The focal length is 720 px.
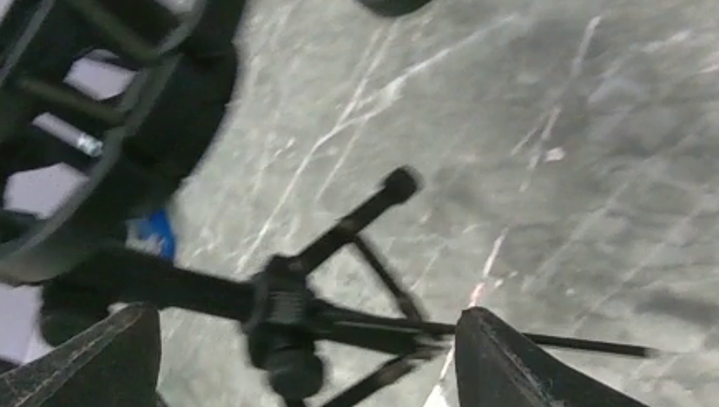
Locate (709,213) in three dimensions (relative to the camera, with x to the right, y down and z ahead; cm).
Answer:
(12.3, 0.4, 25.5)

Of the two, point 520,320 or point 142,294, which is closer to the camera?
point 142,294

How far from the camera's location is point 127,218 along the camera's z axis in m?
0.126

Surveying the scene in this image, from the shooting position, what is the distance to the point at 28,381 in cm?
10.0

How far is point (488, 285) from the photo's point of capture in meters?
0.319

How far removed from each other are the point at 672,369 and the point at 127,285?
186mm

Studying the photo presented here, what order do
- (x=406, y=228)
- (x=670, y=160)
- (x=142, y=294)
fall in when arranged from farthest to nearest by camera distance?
(x=406, y=228) > (x=670, y=160) > (x=142, y=294)

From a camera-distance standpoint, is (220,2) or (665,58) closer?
(220,2)

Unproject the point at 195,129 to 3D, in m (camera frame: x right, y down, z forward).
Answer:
(-0.028, -0.013, 0.123)

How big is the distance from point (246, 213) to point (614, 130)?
0.269 meters

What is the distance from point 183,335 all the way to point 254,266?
9.6cm

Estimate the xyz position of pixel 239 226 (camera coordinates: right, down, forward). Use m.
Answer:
(-0.083, 0.016, 0.493)

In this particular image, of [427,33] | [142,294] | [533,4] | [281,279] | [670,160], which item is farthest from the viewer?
[427,33]

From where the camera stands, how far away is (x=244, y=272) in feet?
1.553

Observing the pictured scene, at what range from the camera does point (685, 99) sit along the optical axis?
27.3cm

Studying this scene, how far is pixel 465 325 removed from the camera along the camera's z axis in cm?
13.7

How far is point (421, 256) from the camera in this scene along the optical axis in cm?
35.5

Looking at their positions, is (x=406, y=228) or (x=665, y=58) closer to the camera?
(x=665, y=58)

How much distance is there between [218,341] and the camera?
0.477m

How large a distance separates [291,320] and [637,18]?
188mm

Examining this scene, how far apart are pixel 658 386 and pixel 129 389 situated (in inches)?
7.66

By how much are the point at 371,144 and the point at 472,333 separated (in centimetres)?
28.4

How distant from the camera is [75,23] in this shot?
0.132 metres
